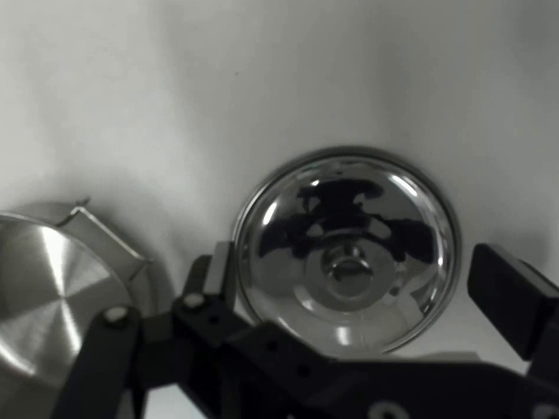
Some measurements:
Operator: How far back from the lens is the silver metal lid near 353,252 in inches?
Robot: 7.0
